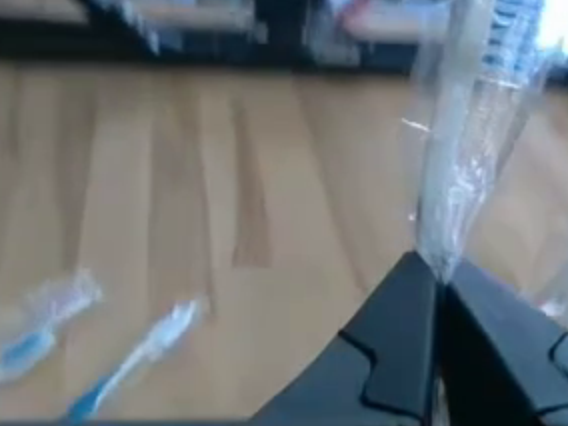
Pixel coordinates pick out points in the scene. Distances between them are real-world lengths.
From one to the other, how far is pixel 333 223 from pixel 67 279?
190mm

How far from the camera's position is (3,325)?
406 millimetres

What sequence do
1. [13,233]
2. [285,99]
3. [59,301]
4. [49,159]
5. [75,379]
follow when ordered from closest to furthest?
[75,379], [59,301], [13,233], [49,159], [285,99]

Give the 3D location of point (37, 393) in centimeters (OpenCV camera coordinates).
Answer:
(-12.9, 9.5, 37.4)

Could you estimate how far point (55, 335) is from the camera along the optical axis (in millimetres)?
403

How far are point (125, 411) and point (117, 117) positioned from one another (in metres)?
0.296

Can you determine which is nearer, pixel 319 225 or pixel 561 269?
pixel 561 269

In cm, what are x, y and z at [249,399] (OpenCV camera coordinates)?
(-1.8, 10.5, 38.1)

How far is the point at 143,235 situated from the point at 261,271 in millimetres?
88

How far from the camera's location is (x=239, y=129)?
596 mm

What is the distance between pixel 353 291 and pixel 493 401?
1.255ft

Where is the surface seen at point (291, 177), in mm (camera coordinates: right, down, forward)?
(7, -30, 548)

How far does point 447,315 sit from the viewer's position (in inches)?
3.49

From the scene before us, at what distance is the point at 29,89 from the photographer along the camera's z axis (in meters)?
0.607

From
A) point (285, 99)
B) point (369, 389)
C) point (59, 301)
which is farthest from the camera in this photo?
point (285, 99)

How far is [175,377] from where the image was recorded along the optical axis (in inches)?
15.27

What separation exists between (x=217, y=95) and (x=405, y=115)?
18.7 centimetres

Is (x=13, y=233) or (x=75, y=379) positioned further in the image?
(x=13, y=233)

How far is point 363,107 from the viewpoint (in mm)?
650

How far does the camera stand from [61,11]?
697 millimetres

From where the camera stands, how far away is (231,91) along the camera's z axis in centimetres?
64.5

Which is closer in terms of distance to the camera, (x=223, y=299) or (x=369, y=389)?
(x=369, y=389)

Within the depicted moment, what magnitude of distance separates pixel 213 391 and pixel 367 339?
32.5 centimetres
